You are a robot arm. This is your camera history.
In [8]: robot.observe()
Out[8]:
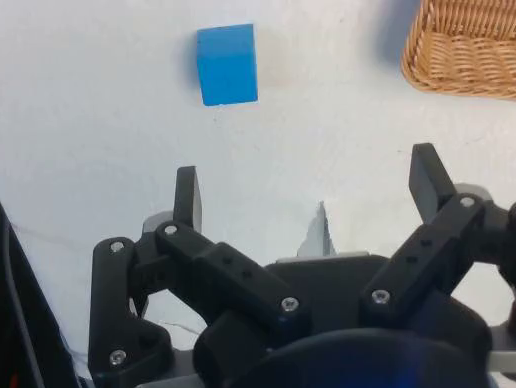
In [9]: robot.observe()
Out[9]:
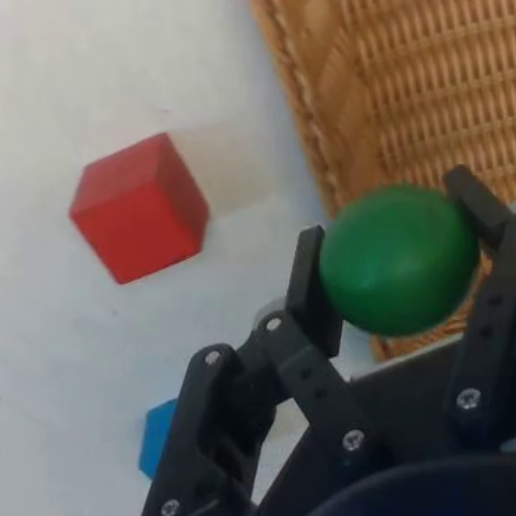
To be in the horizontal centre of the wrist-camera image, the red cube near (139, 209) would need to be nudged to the right.
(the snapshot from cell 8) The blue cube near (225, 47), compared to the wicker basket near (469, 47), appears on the left side in the image.
